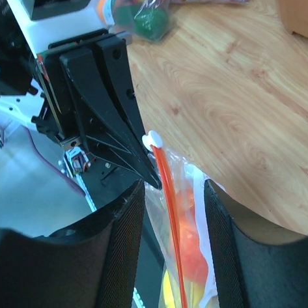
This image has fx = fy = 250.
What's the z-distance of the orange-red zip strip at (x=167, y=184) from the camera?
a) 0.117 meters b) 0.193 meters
b)

